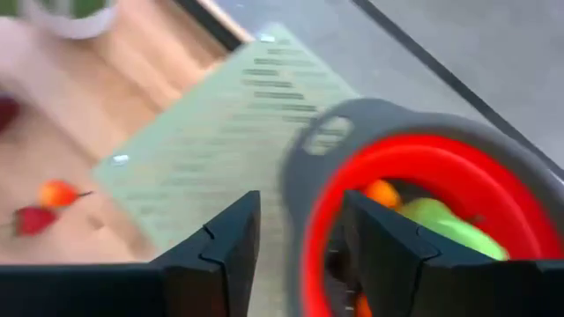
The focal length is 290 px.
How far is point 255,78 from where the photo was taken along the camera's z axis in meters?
0.263

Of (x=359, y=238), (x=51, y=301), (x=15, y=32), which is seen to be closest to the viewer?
(x=51, y=301)

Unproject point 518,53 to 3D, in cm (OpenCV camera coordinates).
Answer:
(139.0, -60.7, 166.1)

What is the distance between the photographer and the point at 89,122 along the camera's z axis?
363 millimetres

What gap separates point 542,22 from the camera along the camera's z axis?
174.9cm

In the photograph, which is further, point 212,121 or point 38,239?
point 38,239

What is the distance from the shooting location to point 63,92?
368 mm

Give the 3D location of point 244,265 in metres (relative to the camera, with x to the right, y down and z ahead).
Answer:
(-0.010, 0.030, 0.080)

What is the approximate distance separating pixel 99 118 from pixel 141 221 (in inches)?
8.60

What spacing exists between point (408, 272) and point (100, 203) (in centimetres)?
37.1

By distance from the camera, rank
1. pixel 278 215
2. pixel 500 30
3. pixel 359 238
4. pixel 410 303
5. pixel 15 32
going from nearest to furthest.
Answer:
pixel 410 303 < pixel 359 238 < pixel 278 215 < pixel 15 32 < pixel 500 30

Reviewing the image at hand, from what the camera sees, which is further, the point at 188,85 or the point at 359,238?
the point at 188,85

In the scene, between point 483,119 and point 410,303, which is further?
point 483,119

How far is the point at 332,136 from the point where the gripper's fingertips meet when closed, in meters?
0.075

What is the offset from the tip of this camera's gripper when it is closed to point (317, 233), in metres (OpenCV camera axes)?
(0.012, 0.028, 0.066)

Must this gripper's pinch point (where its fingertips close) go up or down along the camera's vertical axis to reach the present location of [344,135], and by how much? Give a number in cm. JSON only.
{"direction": "up", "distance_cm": 3.2}

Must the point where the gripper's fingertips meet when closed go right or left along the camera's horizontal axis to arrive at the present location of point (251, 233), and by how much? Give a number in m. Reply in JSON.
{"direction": "left", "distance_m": 0.019}

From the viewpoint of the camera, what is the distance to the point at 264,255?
0.224 meters

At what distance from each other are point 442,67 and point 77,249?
1.765m

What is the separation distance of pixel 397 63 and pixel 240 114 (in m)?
1.492

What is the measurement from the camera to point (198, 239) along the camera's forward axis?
0.069 metres

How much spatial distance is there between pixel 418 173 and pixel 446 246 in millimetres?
181

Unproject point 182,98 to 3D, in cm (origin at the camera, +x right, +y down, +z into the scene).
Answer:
(-8.5, -5.1, 24.9)

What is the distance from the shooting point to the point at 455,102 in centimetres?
150.4

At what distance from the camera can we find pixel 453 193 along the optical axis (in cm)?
22.9

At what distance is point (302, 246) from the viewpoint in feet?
0.512

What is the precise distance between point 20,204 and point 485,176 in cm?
46.8
